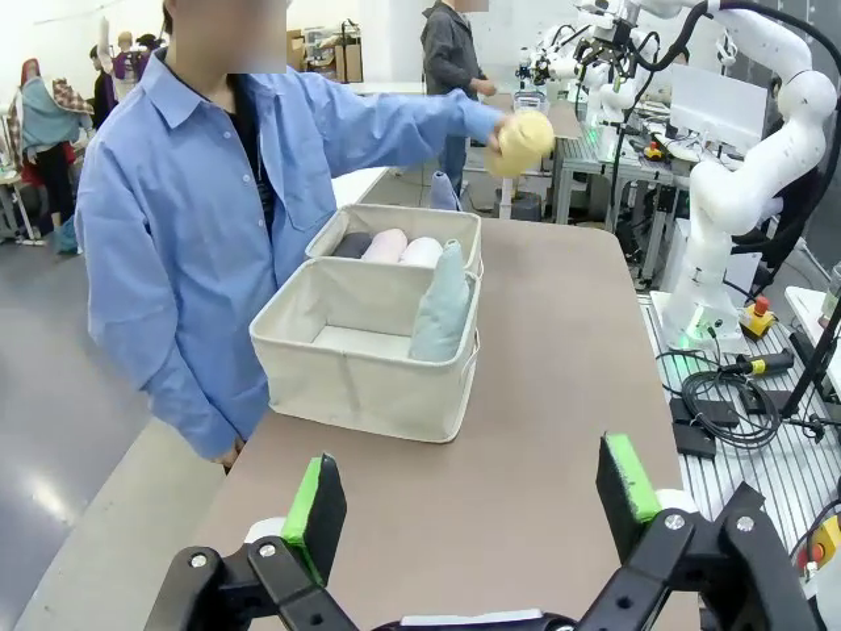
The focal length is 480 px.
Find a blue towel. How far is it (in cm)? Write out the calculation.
Pixel: (444, 303)
Endpoints: (423, 297), (468, 308)
Size in pixels = √((468 − 423)² + (308 − 297)²) = 46 px
True size ≈ 6.3 cm
Distance = focal length × true size / size in pixels = 480 × 6.3 / 46 = 65.7 cm
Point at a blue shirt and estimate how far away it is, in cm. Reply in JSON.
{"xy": [185, 266], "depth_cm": 61.1}
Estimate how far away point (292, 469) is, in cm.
58.5
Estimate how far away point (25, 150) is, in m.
2.71
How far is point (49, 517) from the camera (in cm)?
135.6
